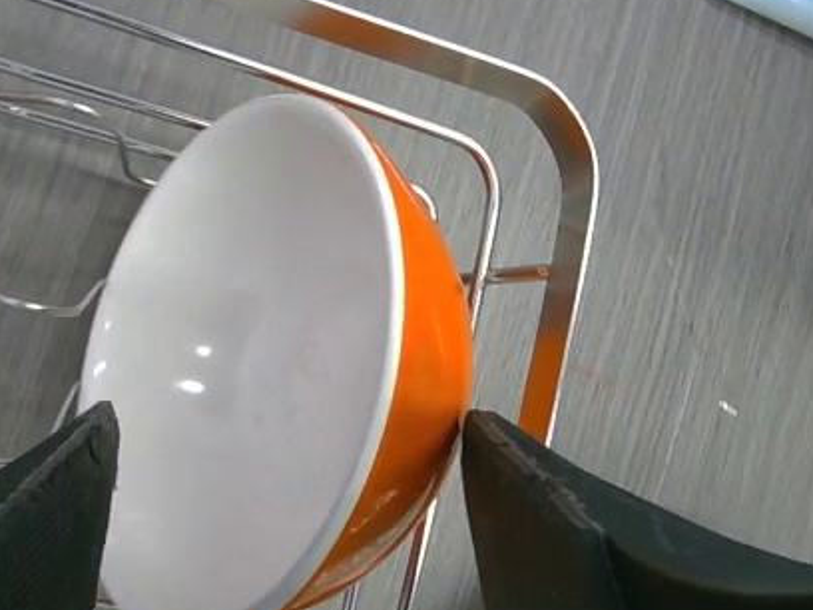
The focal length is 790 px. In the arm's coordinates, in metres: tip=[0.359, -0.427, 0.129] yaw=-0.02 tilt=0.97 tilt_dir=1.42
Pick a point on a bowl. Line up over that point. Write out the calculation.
Bowl: at (279, 349)
Spot straight below the gripper: (275, 415)
Error right in the picture ~ 0.001 m
Error up in the picture ~ 0.015 m
Picture right, in the arm's axes = (cos(yaw), sin(yaw)) = (cos(-0.02), sin(-0.02)) = (1.000, -0.020)
Picture up, in the arm's axes = (-sin(yaw), cos(yaw)) = (0.020, 1.000)
Move = error right * picture right + error up * picture up = 0.001 * (1.000, -0.020) + 0.015 * (0.020, 1.000) = (0.001, 0.015) m
Goal = tip + move = (0.359, -0.427) + (0.001, 0.015) = (0.360, -0.412) m
Length of the move = sqrt(0.001**2 + 0.015**2) = 0.015 m
Lined up before moving (within 0.02 m)? 0.015 < 0.02, so yes
